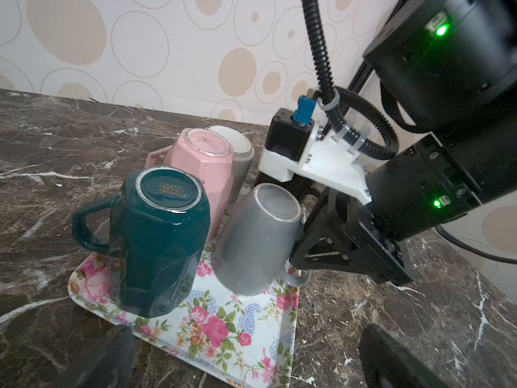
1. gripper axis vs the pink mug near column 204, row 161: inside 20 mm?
no
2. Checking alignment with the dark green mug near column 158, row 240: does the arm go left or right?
left
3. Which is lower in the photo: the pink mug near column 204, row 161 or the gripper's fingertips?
the gripper's fingertips
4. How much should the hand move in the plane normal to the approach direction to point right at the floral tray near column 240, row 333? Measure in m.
0.003 m left; 0.124 m down
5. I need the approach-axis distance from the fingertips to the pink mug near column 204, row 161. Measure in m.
~0.154 m
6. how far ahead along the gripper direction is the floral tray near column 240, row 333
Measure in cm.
~9.5 cm
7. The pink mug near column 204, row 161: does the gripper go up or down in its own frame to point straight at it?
up
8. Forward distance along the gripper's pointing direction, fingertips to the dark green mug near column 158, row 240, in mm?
~72 mm
